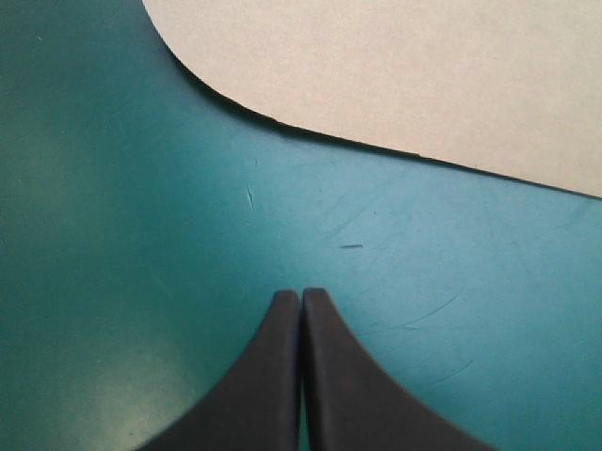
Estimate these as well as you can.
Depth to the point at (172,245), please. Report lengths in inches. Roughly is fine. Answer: 8 inches
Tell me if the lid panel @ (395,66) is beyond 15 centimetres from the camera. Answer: yes
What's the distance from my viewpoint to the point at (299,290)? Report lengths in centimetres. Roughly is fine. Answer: 20 centimetres
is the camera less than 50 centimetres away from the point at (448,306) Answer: yes
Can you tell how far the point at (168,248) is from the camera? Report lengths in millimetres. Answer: 205 millimetres
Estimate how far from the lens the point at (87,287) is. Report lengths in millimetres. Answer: 203 millimetres
